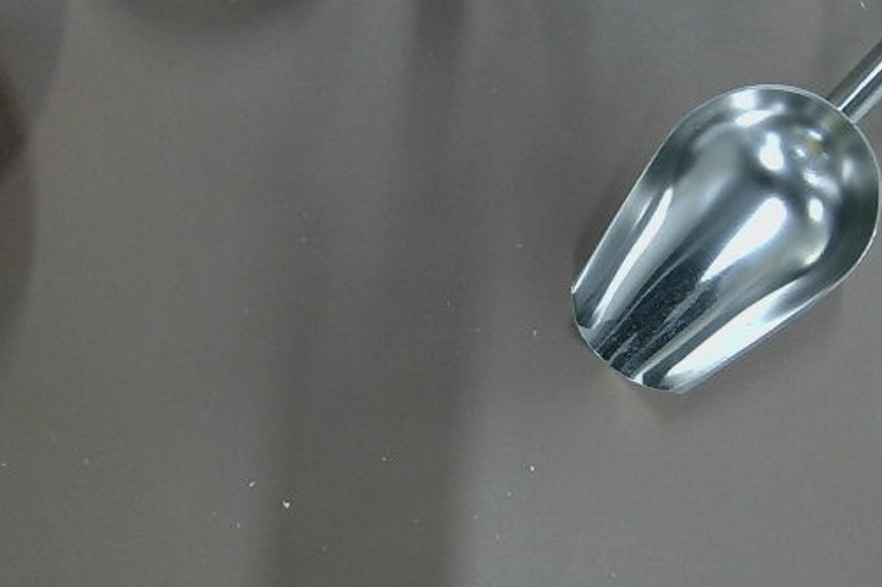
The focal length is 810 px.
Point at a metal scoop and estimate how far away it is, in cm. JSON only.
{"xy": [737, 252], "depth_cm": 36.4}
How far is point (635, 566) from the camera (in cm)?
37.9
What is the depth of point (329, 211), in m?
0.398
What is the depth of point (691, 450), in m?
0.382
